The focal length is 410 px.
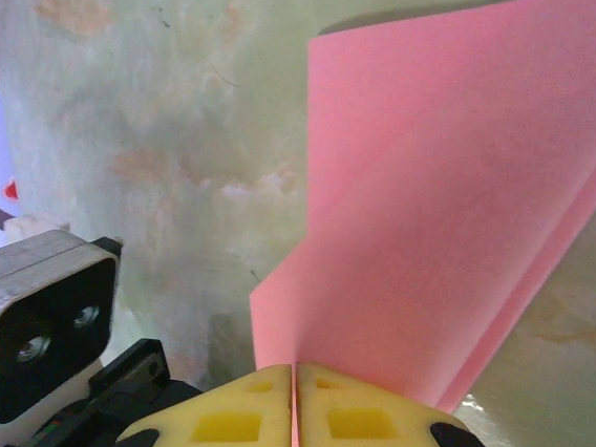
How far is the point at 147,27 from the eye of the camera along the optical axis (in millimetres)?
182

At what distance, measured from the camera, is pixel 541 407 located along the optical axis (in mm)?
80

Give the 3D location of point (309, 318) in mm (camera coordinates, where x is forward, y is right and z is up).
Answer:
(124, 3, -29)

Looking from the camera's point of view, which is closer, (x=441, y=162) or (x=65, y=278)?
(x=441, y=162)

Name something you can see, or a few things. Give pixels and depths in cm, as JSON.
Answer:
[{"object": "paper", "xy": [442, 212], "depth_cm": 8.8}]

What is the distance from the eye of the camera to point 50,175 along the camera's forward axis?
373mm

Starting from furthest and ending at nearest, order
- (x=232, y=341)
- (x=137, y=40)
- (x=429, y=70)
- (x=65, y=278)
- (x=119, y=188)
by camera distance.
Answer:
(x=119, y=188)
(x=137, y=40)
(x=232, y=341)
(x=65, y=278)
(x=429, y=70)

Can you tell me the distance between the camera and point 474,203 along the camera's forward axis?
8.2 cm

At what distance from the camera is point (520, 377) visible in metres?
0.083

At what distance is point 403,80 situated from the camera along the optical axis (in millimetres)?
91

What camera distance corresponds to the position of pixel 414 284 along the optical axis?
0.312ft

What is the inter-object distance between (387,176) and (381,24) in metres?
0.035

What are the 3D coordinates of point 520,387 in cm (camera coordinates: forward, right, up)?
(8.3, 4.5, -3.3)

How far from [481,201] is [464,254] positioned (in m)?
0.012

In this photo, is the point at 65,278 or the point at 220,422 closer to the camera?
the point at 220,422

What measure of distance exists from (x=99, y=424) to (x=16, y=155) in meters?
0.495

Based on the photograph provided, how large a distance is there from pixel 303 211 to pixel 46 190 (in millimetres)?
371

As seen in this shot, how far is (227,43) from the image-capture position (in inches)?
5.49
